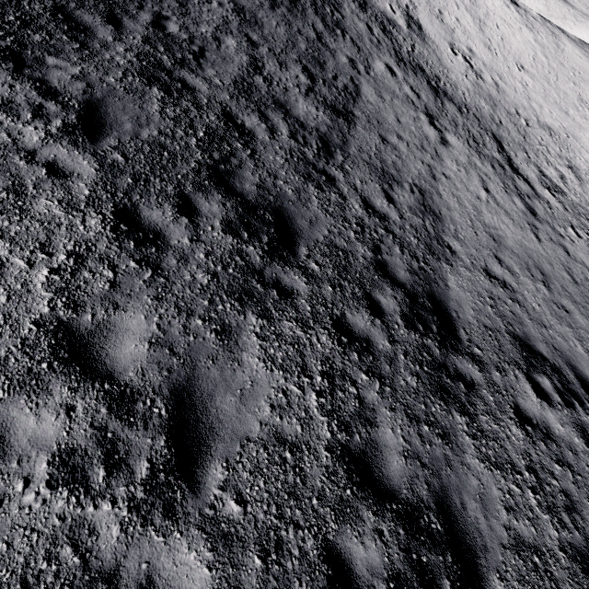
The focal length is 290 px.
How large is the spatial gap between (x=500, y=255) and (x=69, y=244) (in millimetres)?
11055

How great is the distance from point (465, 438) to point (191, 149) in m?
7.72

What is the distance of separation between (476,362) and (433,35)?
21192 mm

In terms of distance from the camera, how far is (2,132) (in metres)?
4.70

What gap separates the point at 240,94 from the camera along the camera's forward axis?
314 inches

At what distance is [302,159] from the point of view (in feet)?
25.6

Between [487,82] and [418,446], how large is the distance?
73.2 feet

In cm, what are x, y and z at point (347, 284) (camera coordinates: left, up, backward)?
(-109, 20, -609)

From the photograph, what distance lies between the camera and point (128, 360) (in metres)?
3.79

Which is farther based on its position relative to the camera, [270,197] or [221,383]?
[270,197]

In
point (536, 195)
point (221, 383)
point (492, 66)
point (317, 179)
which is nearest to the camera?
point (221, 383)

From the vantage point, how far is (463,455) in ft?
16.3

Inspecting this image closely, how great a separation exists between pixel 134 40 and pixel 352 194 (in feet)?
21.5

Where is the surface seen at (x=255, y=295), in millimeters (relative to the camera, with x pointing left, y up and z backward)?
(677, -24, -5098)

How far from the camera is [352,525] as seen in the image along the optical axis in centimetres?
379

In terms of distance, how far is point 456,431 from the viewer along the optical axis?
204 inches

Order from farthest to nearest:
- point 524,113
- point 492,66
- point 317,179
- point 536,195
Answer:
point 492,66 → point 524,113 → point 536,195 → point 317,179

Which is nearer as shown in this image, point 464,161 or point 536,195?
point 464,161

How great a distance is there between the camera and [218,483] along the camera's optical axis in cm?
351

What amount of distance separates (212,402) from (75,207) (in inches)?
144

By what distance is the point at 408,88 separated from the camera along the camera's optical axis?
1374 cm

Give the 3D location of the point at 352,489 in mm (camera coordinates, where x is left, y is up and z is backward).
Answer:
(-784, -2654, -4016)
